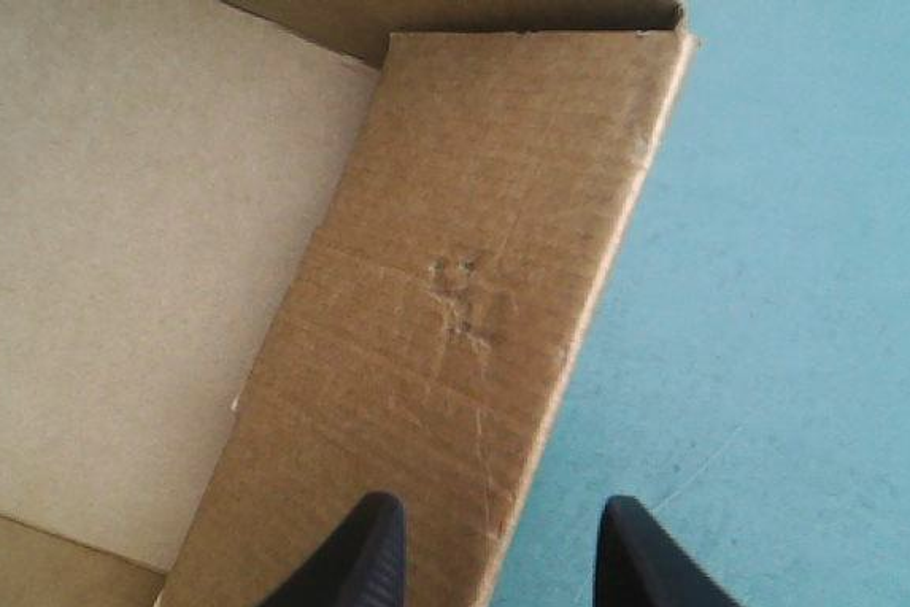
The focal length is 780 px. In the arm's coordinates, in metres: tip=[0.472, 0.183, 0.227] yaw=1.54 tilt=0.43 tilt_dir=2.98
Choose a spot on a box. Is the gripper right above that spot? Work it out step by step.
Box: pixel (100, 309)
Where the gripper would land: (491, 527)
Error right in the image ≈ -0.117 m
Error up in the image ≈ 0.049 m
Image right, in the arm's axes = (cos(yaw), sin(yaw)) = (cos(1.54), sin(1.54)) = (0.031, 1.000)
Image up, in the arm's axes = (-sin(yaw), cos(yaw)) = (-1.000, 0.031)
Move = error right · image right + error up · image up = -0.117 · (0.031, 1.000) + 0.049 · (-1.000, 0.031) = (-0.053, -0.115) m
Target = tip + move = (0.472, 0.183) + (-0.053, -0.115) = (0.419, 0.068) m
Distance to move = √((-0.053)² + (-0.115)²) = 0.127 m
Lined up (within 0.02 m)? 0.127 ≥ 0.02, so no
